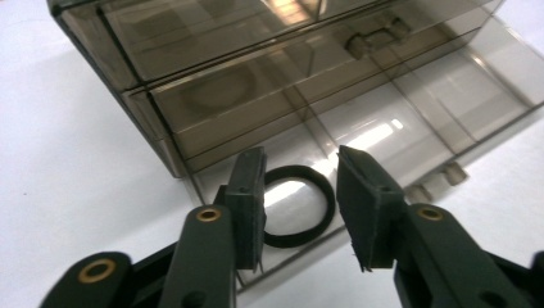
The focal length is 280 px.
Is the distance from the camera to the surface at [139, 98] smaller than the distance from the camera to the surface at [303, 117]?
1. Yes
2. No
1.
Tell me the distance from the viewpoint to the surface at [416, 13].
1. 14.3 cm
2. 4.3 cm
3. 7.9 cm
1.
Give the depth of the surface at [132, 158] relative to the camera.
1. 8.9 cm
2. 16.1 cm
2.
From the camera's point of view, is the surface at [99, 163] or the surface at [372, 235] farther away?
1. the surface at [99, 163]
2. the surface at [372, 235]
1.
Work out how far the surface at [155, 14] is from the camera's viewpoint.
1. 2.4 cm
2. 14.1 cm
3. 4.3 cm
4. 7.8 cm
4.
